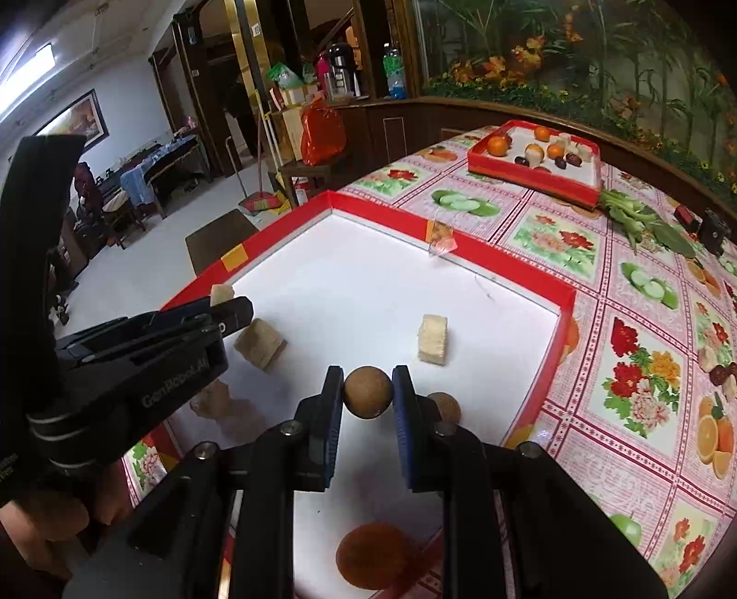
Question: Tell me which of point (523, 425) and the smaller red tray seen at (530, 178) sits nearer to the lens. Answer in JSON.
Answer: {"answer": "point (523, 425)"}

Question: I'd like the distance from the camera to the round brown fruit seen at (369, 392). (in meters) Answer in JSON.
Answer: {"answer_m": 0.100}

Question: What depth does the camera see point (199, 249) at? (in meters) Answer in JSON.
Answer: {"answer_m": 0.771}

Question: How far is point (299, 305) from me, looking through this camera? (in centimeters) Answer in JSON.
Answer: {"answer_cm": 19.0}

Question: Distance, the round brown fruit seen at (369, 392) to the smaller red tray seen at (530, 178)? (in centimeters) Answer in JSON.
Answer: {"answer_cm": 31.0}

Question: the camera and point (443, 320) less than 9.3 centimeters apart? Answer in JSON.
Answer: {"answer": false}

